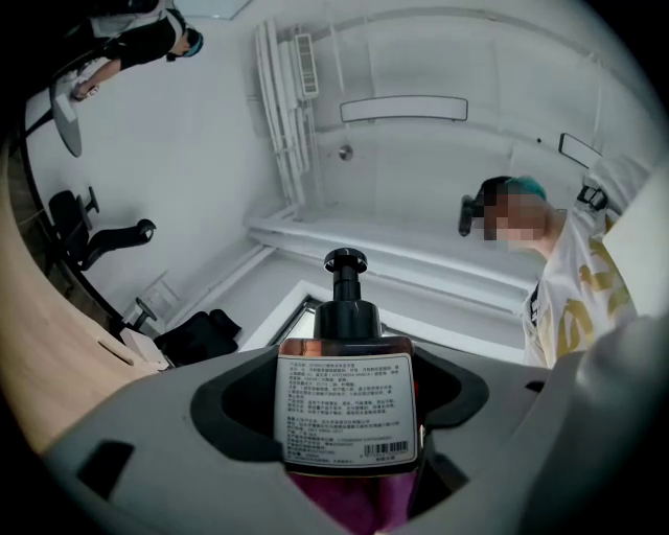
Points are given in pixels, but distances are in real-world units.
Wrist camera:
[INFO] point-to-point distance the point at (236, 156)–the point at (390, 133): 194 cm.
[INFO] closer one (the point at (390, 133), the point at (269, 159)): The point at (390, 133).
[INFO] depth at the point at (455, 231): 184 cm.
[INFO] depth at the point at (236, 156): 154 cm.
[INFO] distance between the point at (382, 231) and the point at (436, 275): 106 cm.
